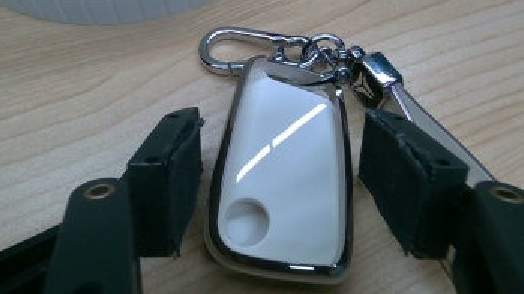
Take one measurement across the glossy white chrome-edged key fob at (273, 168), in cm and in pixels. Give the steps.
Real span ≈ 3.9 cm
Edges: (217, 162), (351, 178)
Apparent span = √((351 - 217)² + (178 - 162)²) = 135 px
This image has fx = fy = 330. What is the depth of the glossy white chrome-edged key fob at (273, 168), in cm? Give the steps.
Depth = focal length · real span / apparent span = 330 · 3.9 / 135 = 9.5 cm
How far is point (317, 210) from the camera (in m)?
0.09
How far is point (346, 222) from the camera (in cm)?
8.9
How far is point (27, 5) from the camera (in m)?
0.13
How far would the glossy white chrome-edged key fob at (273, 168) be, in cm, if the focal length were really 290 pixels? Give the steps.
Depth = focal length · real span / apparent span = 290 · 3.9 / 135 = 8.4 cm
